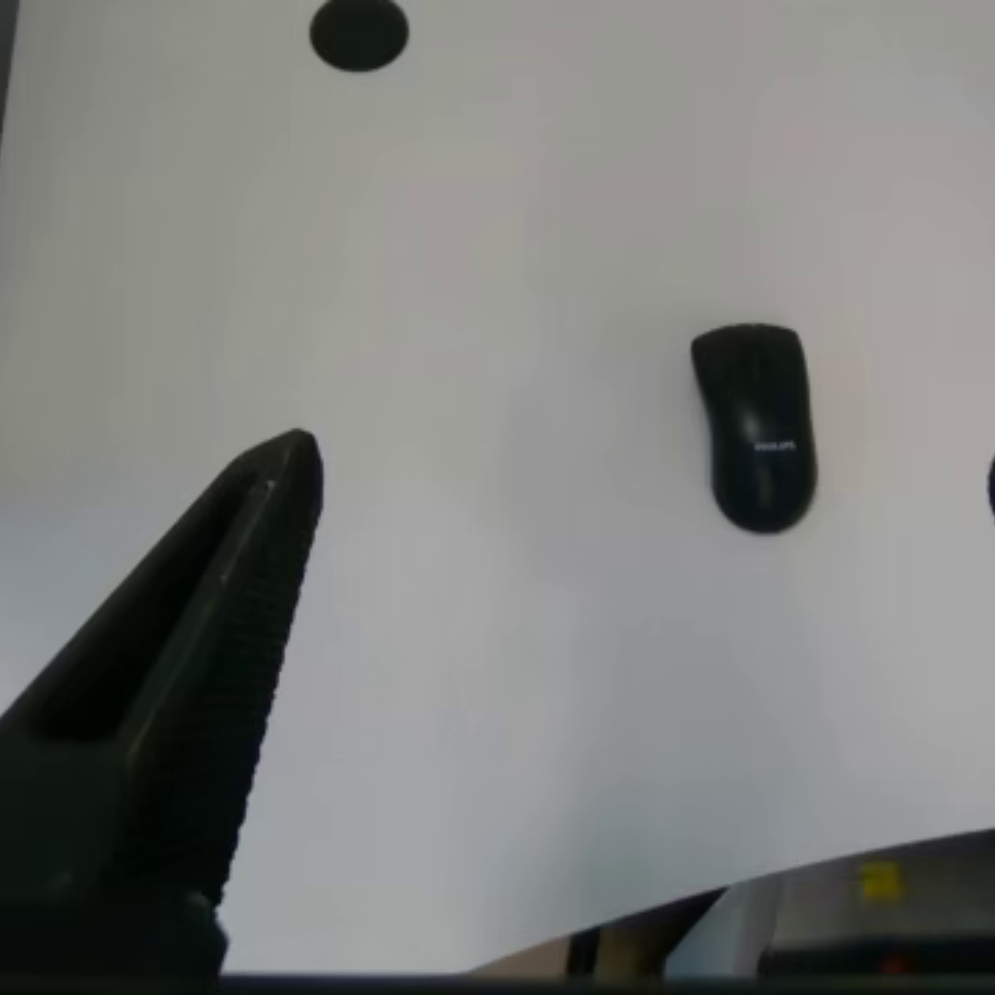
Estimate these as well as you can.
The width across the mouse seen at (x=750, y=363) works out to 5.0 centimeters.
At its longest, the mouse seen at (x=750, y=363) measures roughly 11.0 centimeters.
